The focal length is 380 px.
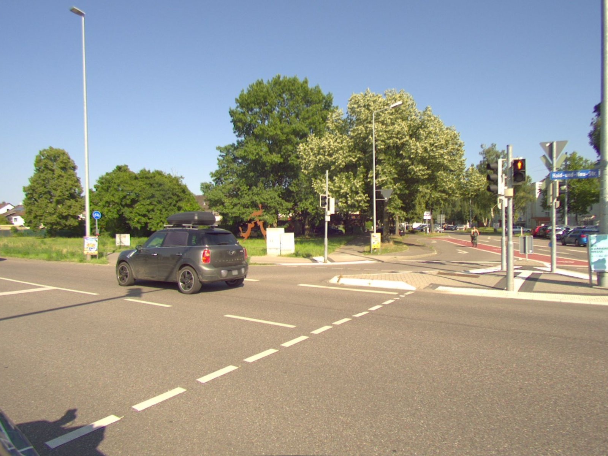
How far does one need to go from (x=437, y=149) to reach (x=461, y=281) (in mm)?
15955

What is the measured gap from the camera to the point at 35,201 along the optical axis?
2475 inches

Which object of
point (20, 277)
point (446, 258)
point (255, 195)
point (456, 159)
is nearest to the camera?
point (20, 277)

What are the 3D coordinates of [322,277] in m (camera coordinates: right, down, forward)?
(0.60, 1.56, 12.17)

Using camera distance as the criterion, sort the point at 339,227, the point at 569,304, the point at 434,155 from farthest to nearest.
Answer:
the point at 339,227, the point at 434,155, the point at 569,304

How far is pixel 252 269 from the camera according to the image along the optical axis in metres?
8.56

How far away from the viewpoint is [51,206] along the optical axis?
59.5m

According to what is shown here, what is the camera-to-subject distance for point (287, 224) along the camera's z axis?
50.6 m

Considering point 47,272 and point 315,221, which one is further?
point 315,221

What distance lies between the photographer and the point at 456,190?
89.7 feet

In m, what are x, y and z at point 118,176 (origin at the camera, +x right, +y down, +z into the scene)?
(-26.26, -7.15, 53.10)

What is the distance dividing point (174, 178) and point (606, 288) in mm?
60775

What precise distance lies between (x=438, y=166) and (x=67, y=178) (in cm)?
6197

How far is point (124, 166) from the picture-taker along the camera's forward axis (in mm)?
59713

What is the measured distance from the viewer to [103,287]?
1005 cm

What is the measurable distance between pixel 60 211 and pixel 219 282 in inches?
2530

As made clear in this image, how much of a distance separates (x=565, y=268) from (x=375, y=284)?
31.5 feet

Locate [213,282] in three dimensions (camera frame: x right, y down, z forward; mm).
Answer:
(-2015, 1185, 8374)

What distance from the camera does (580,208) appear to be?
55289mm

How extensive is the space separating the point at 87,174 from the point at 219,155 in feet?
110

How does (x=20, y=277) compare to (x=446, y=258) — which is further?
(x=446, y=258)

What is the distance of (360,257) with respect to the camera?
2128 centimetres

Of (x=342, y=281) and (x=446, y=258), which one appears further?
(x=446, y=258)
